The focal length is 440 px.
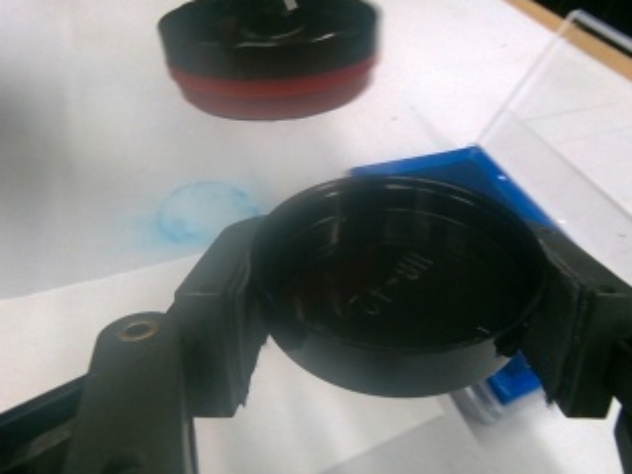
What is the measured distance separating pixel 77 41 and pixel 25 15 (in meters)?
0.057

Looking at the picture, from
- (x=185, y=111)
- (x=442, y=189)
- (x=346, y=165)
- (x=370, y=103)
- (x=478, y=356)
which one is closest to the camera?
(x=478, y=356)

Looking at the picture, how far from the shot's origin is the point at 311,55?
9.2cm

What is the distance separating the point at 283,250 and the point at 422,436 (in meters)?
0.092

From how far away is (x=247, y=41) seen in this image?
9.3cm

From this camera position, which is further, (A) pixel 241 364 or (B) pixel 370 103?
(B) pixel 370 103

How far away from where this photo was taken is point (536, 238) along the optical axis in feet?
0.299

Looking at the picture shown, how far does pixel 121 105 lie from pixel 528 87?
1.000 ft

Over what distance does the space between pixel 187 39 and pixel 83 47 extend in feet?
0.918

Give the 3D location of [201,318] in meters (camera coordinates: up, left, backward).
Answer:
(-0.013, 0.018, -0.073)

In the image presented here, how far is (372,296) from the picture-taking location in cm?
9.9

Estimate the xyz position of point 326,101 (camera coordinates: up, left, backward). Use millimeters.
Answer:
(31, -3, -98)

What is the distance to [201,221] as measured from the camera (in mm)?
216

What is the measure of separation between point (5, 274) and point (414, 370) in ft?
0.612

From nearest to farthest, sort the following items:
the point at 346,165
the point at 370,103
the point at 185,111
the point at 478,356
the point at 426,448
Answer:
the point at 478,356, the point at 426,448, the point at 346,165, the point at 185,111, the point at 370,103

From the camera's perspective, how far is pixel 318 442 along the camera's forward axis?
0.491 ft

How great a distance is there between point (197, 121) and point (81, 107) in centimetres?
7.0

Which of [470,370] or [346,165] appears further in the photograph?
[346,165]

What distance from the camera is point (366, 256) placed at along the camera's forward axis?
0.117 metres

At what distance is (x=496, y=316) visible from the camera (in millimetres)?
89

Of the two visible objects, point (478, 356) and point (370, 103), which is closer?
point (478, 356)

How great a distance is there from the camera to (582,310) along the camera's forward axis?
0.071 metres

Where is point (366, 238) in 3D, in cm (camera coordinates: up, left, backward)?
(0.0, -1.5, -12.6)
